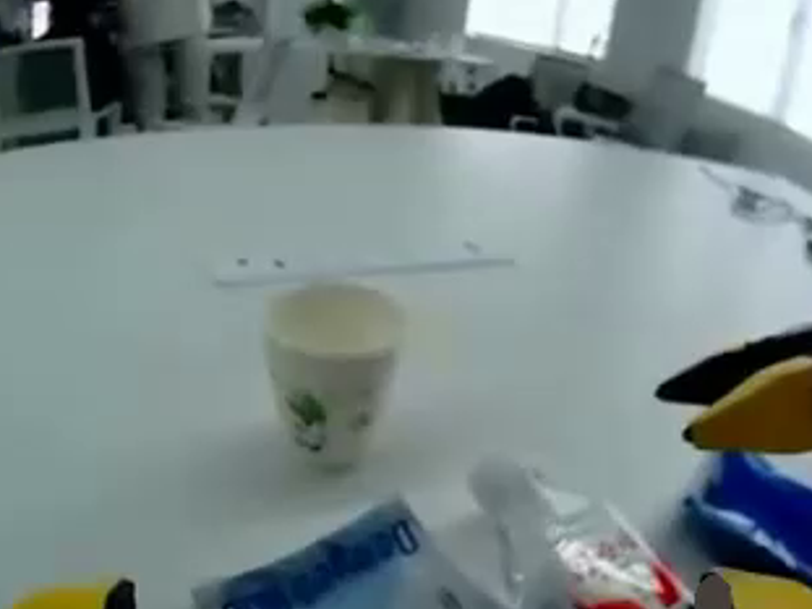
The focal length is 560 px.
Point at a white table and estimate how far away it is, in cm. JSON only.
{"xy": [35, 385], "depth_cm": 30.9}
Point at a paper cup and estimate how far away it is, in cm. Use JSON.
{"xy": [335, 372], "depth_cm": 24.6}
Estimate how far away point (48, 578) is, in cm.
20.4
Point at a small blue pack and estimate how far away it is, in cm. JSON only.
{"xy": [792, 521], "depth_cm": 24.5}
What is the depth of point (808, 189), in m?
1.87
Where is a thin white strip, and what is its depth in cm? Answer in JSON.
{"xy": [359, 262], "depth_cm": 50.1}
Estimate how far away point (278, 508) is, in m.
0.27
